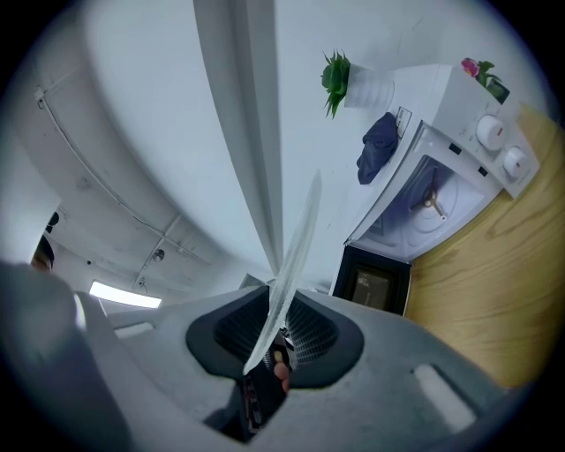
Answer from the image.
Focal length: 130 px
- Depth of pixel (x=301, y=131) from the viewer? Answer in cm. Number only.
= 44.7
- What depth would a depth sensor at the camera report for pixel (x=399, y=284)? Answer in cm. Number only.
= 30.0
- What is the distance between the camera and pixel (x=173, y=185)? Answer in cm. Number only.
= 102.3
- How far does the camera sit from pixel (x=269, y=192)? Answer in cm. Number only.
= 82.4
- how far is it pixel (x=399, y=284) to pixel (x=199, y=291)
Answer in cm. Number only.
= 359.4
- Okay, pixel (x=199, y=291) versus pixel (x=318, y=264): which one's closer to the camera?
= pixel (x=318, y=264)
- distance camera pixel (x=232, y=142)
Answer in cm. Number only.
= 45.7
